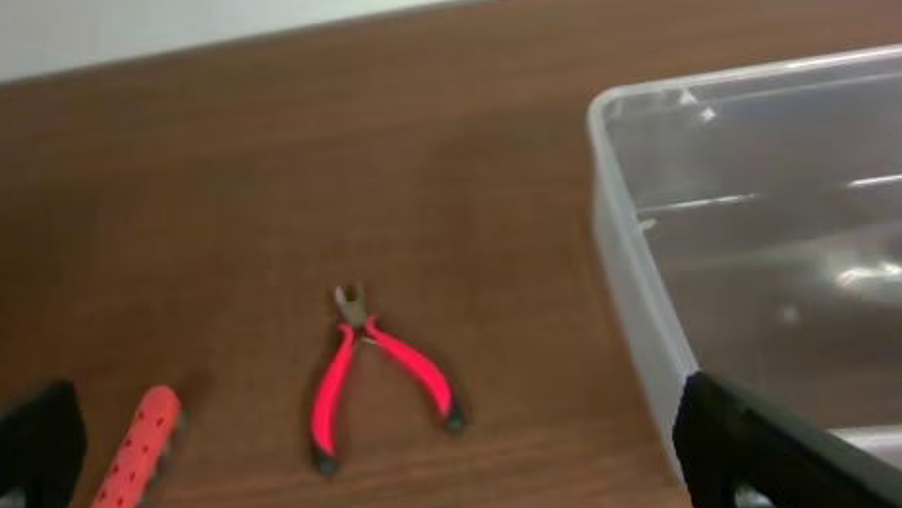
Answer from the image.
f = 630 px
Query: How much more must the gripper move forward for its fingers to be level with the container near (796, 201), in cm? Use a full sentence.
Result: The forward offset of the container near (796, 201) from the gripper's fingertips along the approach axis is 26.5 cm.
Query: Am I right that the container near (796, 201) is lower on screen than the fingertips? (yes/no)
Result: No.
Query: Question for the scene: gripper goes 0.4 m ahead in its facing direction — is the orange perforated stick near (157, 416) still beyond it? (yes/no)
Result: no
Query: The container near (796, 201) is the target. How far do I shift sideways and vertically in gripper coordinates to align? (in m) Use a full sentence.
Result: The in-plane displacement from the gripper axis to the container near (796, 201) amounts to 0.250 m right and 0.102 m down.
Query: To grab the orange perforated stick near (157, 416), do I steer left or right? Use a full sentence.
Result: With the gripper as reference, the orange perforated stick near (157, 416) sits to the left.
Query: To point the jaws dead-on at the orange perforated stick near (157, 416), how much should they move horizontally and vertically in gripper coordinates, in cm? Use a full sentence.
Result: To center the orange perforated stick near (157, 416) on the tool axis, the gripper moves 12.2 cm left and 18.7 cm down.
